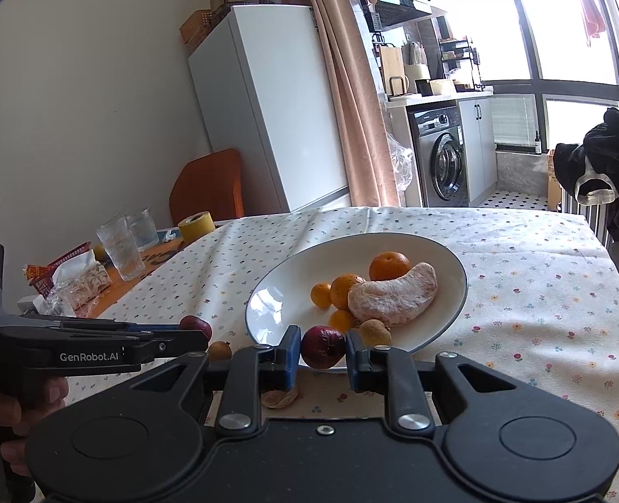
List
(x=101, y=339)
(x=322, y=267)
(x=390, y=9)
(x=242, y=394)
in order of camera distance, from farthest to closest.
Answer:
(x=390, y=9) → (x=322, y=267) → (x=101, y=339) → (x=242, y=394)

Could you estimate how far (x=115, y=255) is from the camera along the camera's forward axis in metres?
0.545

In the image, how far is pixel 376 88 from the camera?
3.896ft

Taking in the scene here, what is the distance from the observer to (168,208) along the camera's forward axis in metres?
1.384

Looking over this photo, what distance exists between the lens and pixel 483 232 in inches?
14.57

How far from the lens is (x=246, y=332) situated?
30.8 cm

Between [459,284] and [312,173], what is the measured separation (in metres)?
1.027

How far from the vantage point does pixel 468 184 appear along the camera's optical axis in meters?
1.980

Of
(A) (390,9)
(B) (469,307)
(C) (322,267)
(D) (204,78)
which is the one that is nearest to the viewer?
(B) (469,307)

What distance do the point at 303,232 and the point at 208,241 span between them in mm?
224

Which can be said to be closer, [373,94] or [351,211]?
[351,211]

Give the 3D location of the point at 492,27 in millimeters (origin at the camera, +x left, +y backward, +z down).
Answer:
(-1560, -1747, -1984)

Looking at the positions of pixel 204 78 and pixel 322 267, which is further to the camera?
pixel 204 78

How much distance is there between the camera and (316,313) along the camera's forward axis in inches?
12.02

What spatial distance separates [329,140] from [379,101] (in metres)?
0.324

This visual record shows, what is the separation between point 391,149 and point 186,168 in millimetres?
1006

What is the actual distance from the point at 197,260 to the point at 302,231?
20.3 cm

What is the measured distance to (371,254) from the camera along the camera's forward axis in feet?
1.140

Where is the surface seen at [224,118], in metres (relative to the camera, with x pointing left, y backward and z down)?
(0.382, -1.222, -0.586)

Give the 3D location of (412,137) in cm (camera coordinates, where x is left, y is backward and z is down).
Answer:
(-55.7, -152.9, -63.2)

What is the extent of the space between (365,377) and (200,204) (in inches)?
52.38

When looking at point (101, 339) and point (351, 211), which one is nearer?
point (101, 339)

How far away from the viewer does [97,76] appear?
0.990 m
